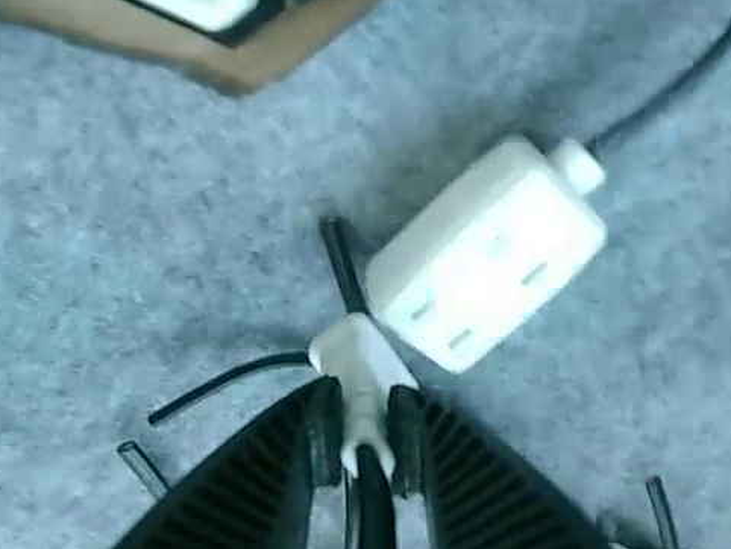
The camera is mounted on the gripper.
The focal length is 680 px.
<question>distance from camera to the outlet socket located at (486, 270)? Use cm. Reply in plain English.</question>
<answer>Close to 15.0 centimetres.</answer>
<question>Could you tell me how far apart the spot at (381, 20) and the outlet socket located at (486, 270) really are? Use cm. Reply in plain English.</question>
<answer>It's about 5.8 centimetres.</answer>
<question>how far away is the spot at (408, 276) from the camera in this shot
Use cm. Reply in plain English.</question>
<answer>Looks like 15.2 centimetres.</answer>
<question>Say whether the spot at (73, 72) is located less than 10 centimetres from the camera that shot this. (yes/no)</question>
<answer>no</answer>
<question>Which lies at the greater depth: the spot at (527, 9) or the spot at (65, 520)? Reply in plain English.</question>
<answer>The spot at (65, 520) is the farther one.</answer>
